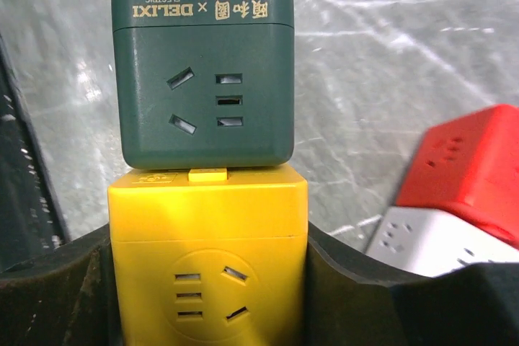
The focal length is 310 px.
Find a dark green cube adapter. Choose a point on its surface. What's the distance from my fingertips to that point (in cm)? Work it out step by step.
Where the fingertips would meet: pixel (216, 211), depth ≈ 14.9 cm
Dark green cube adapter: pixel (205, 80), depth ≈ 9.2 cm
Forward = object depth − fingertip depth = 9.2 − 14.9 = -5.7 cm
Right of the fingertips ≈ -0.1 cm
Down from the fingertips ≈ -4.6 cm
Straight-line distance = √(forward² + right² + down²) = √((-5.7)² + (-0.1)² + (-4.6)²) = 7.3 cm
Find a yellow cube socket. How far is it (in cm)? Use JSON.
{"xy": [207, 238], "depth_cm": 8.9}
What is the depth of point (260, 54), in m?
0.092
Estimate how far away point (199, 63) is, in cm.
9.2
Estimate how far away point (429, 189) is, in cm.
18.0
